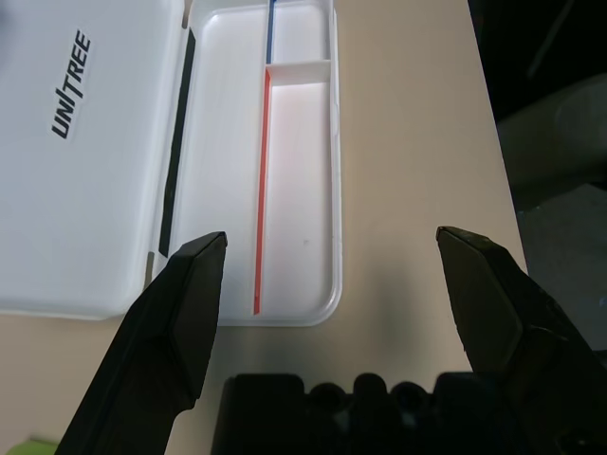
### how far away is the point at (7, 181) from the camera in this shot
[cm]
~13.3cm.

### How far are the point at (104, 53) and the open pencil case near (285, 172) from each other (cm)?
~10.2cm.

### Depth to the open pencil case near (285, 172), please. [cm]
~19.1cm.

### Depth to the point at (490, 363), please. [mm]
~85mm.

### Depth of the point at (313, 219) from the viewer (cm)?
~18.2cm.

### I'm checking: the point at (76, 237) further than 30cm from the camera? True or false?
False.

